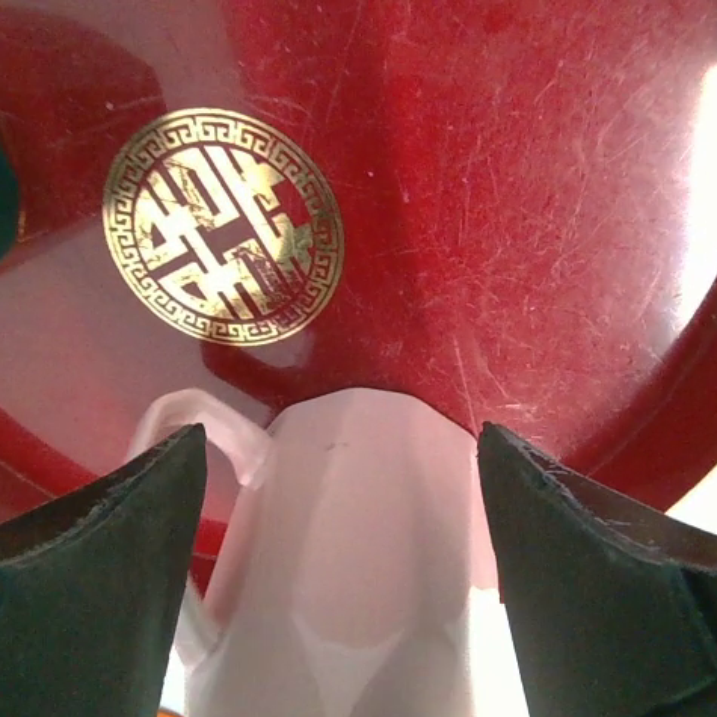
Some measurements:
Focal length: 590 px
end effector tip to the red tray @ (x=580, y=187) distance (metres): 0.088
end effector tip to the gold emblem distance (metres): 0.068
